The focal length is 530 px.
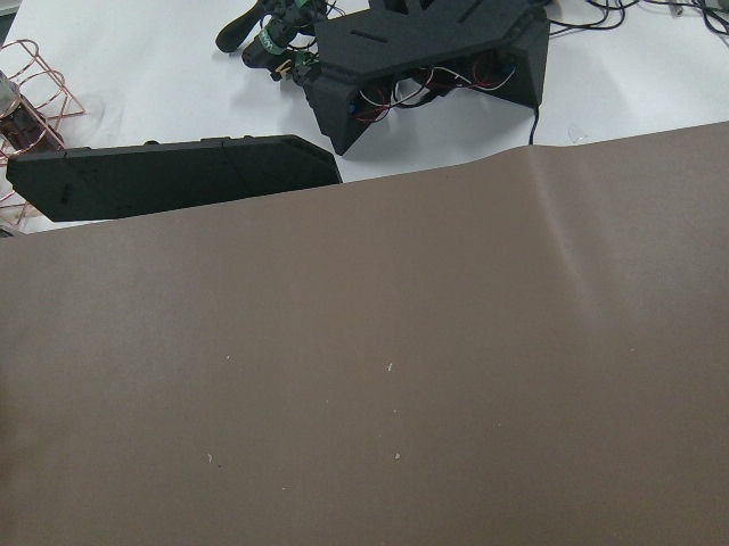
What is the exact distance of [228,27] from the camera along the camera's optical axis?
820 millimetres

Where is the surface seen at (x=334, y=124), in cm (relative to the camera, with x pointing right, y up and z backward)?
(-3.7, 18.2, -63.7)

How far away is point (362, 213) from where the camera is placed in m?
0.520

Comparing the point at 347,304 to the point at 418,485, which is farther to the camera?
the point at 347,304

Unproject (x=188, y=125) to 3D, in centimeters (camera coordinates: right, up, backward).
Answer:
(-26.0, 22.2, -78.0)

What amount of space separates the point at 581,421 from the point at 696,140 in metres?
0.293

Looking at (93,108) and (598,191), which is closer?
(598,191)

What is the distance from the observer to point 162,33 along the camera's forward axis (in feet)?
2.966

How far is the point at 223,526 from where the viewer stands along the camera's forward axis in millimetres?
406

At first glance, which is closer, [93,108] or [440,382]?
[440,382]

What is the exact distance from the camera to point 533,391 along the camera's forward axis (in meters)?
0.411

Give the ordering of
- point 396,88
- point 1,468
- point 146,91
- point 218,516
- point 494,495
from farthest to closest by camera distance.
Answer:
1. point 146,91
2. point 396,88
3. point 1,468
4. point 218,516
5. point 494,495

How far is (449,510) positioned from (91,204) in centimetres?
52.9

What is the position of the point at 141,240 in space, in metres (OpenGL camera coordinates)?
(-0.234, 0.037, -0.555)

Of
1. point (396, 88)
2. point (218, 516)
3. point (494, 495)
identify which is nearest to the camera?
point (494, 495)

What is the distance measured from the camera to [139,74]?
0.859 meters

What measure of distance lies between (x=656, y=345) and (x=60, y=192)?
0.640m

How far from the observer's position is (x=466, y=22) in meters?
0.591

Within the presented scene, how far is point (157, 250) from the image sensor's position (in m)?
0.545

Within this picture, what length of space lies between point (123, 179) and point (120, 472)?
1.041 ft

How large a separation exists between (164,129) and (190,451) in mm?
524

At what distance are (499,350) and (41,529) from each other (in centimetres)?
40.2

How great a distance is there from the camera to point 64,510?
43.4 centimetres
